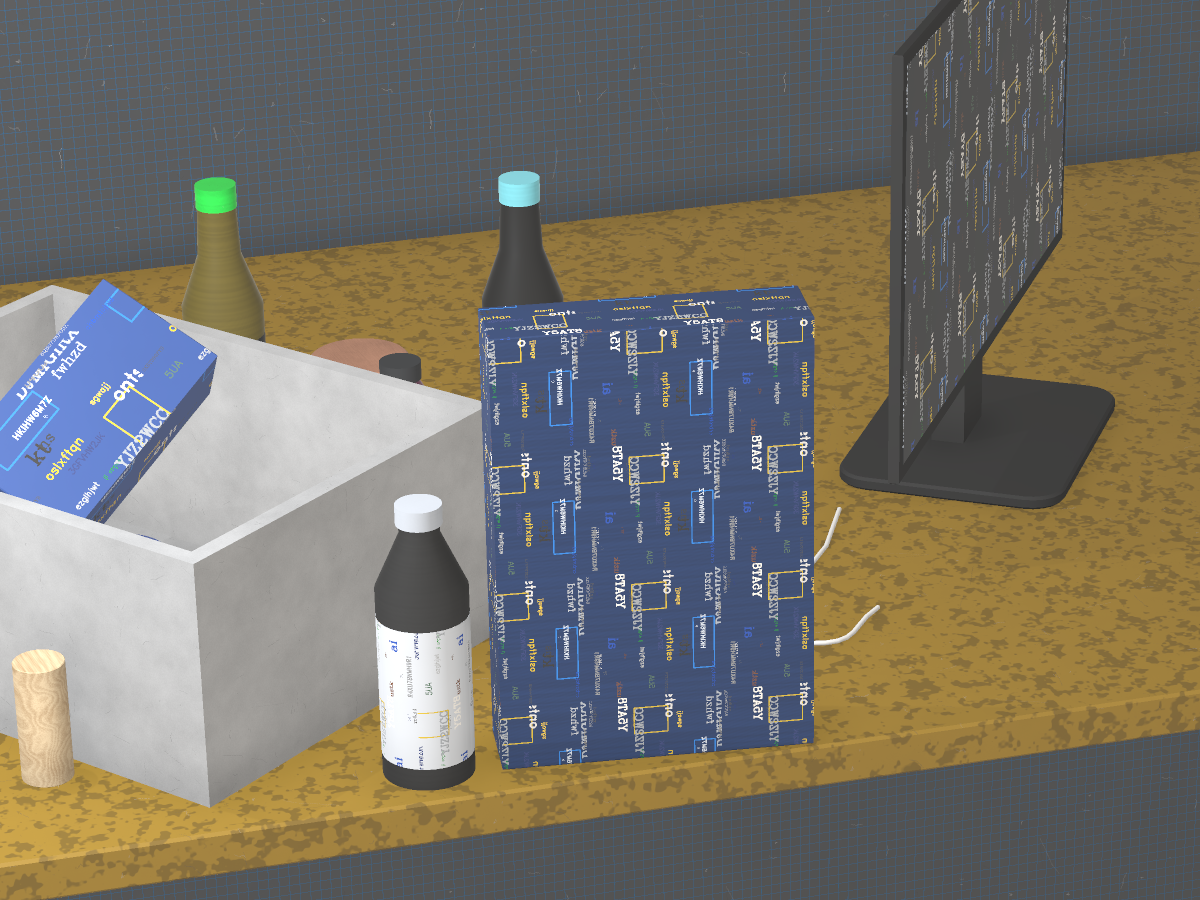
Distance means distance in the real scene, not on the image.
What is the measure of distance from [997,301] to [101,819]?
33.76 inches

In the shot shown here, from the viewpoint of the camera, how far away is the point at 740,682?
2.55 meters

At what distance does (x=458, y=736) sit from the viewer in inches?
99.31

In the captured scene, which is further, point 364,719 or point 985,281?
point 985,281

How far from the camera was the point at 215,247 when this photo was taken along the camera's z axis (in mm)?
2897

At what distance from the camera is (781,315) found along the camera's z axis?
2458 millimetres

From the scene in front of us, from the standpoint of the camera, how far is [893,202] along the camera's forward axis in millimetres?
2684

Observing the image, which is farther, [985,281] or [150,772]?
[985,281]

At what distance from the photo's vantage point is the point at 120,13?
3291 mm

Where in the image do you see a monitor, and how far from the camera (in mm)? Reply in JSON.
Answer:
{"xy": [975, 262], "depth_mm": 2911}

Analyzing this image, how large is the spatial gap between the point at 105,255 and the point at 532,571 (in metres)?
0.98

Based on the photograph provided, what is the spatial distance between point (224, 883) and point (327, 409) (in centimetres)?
100.0

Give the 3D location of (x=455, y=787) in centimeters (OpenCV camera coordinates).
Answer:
(-9.2, 21.4, 253.2)

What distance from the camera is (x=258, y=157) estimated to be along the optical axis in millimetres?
3371

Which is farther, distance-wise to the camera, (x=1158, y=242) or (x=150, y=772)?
(x=1158, y=242)

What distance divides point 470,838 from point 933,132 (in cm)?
115.8

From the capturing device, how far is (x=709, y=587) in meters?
2.52

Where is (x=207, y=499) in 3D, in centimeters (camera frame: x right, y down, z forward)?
(-28.0, 3.5, 284.4)
